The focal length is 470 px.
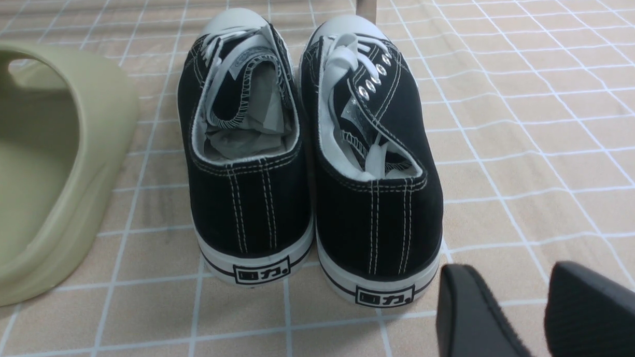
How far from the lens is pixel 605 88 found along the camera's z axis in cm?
38.1

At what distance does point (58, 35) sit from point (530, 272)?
52.6cm

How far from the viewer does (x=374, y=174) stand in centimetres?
20.3

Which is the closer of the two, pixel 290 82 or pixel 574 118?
pixel 290 82

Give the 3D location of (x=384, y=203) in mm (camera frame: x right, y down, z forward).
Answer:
(28, 11, 198)

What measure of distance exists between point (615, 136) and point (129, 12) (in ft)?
1.686

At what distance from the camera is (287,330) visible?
0.234 meters

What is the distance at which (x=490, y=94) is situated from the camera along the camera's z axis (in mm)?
389

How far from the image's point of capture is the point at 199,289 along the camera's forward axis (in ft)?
0.839

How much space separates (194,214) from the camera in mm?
234

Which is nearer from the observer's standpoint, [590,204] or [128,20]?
[590,204]

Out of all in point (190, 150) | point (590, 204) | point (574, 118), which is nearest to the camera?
point (190, 150)

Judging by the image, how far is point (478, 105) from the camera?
1.237ft

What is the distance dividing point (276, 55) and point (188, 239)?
12.2 cm

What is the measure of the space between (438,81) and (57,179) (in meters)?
0.304

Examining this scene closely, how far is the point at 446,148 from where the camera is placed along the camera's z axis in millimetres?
339

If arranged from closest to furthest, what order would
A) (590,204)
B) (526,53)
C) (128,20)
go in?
(590,204) → (526,53) → (128,20)

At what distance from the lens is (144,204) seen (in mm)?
310

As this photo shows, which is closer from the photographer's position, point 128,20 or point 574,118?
point 574,118

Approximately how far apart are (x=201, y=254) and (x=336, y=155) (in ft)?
0.380

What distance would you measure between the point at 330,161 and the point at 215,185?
0.052 m

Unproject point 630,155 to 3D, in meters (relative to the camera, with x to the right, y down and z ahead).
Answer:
(0.211, -0.015, 0.317)

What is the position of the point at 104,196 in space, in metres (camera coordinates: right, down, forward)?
(-0.127, 0.011, 0.283)
